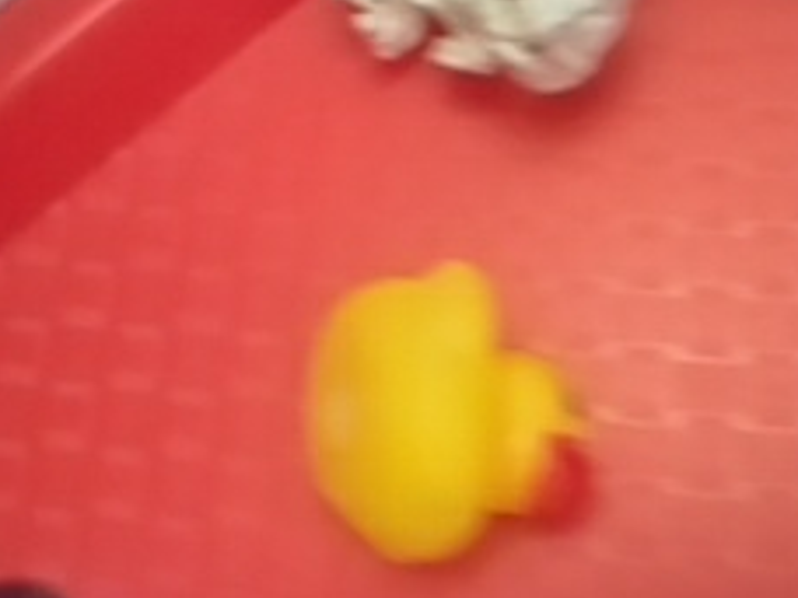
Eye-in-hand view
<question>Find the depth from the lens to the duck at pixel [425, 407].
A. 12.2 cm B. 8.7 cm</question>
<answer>A</answer>
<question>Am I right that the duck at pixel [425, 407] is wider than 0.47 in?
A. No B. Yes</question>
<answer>B</answer>
